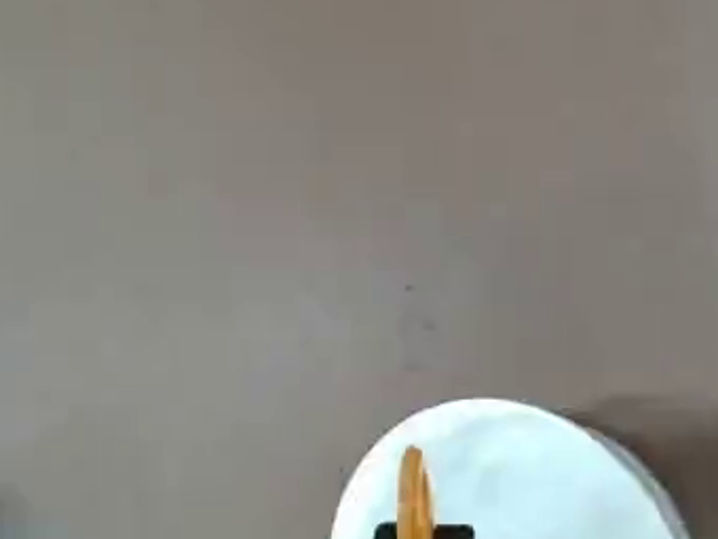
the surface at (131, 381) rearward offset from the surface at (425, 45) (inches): 3.4
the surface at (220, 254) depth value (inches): 14.5
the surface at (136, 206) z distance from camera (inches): 15.9
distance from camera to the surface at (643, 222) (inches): 10.1
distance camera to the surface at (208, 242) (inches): 14.7
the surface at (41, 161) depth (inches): 17.7
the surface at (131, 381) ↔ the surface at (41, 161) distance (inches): 5.3
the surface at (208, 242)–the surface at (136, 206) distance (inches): 2.0
